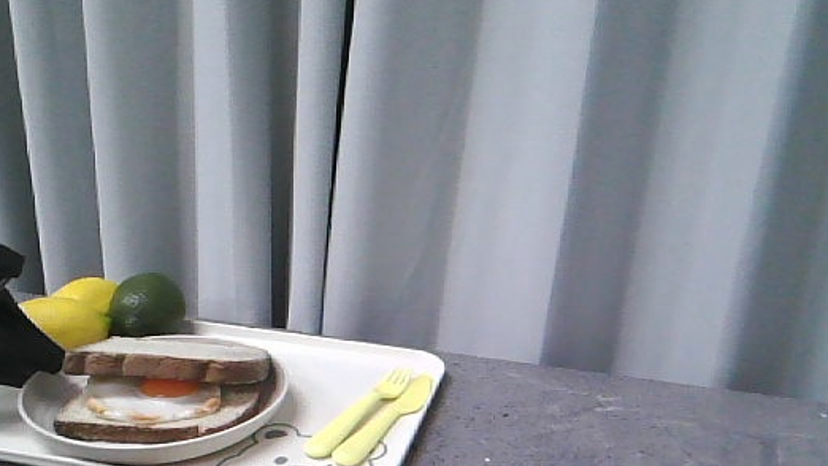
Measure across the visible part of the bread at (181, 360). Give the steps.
Real span ≈ 14.6 cm
Opposite edges: (66, 356), (270, 364)
Span in the image = √((270 - 66)² + (364 - 356)²) = 204 px
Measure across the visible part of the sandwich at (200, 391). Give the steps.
Real span ≈ 13.8 cm
Opposite edges: (83, 389), (269, 393)
Span in the image = √((269 - 83)² + (393 - 389)²) = 186 px
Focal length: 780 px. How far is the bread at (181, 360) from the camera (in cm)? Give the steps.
Distance = focal length · real span / span in the image = 780 · 14.6 / 204 = 55.8 cm
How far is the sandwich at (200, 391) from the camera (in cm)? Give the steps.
Distance = focal length · real span / span in the image = 780 · 13.8 / 186 = 57.9 cm
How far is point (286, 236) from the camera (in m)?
0.808
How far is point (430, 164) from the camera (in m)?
0.762
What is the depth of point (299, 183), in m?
0.754
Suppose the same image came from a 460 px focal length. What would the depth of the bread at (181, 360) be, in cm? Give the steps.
Distance = focal length · real span / span in the image = 460 · 14.6 / 204 = 32.9 cm
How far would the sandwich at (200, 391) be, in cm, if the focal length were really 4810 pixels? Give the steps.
Distance = focal length · real span / span in the image = 4810 · 13.8 / 186 = 356.9 cm
